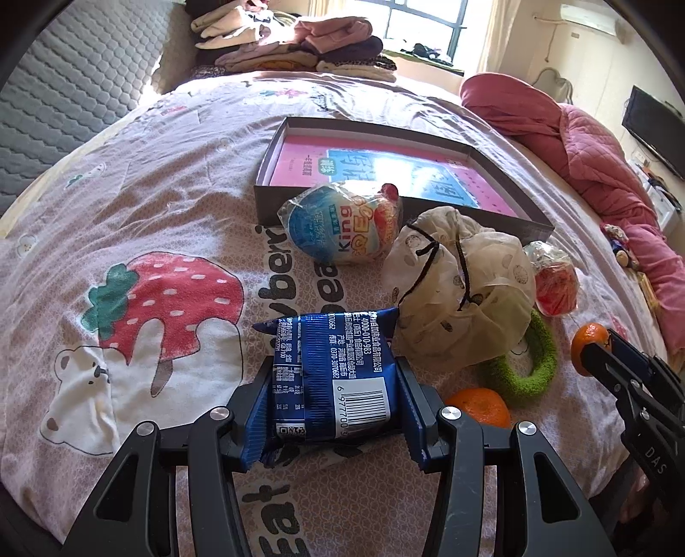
Is the spot at (112,288) or is the spot at (354,176) the farther one from the camera?
A: the spot at (354,176)
B: the spot at (112,288)
A

How far does the camera sit from the spot at (258,107)?
A: 57 cm
B: 20 cm
C: 29 cm
D: 40 cm
D

What's the distance to the spot at (179,487) from the camera position?
A: 28 cm
B: 4 cm
C: 15 cm
D: 8 cm
D

Find the depth of the spot at (377,210).
A: 44 cm
B: 25 cm
C: 77 cm
D: 15 cm
D

